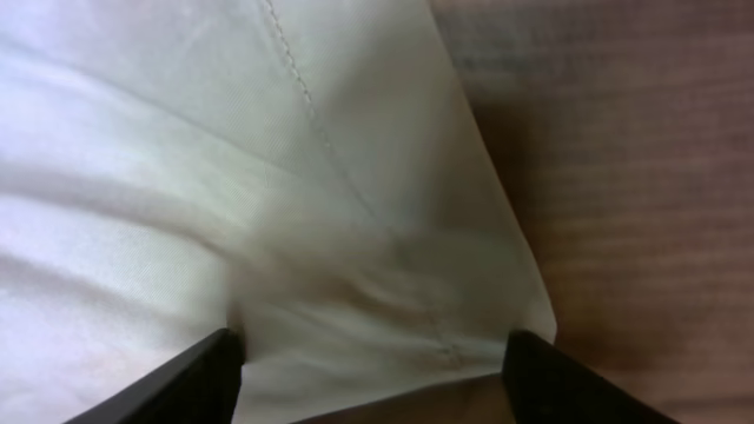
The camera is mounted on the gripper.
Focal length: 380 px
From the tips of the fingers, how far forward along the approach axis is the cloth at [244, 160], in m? 0.02 m
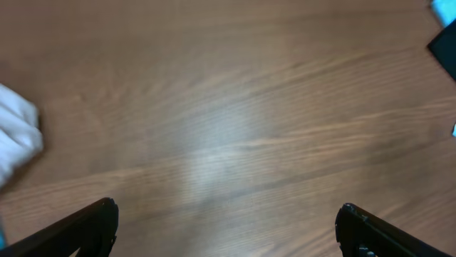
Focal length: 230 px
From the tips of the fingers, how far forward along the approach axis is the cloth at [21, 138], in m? 0.16 m
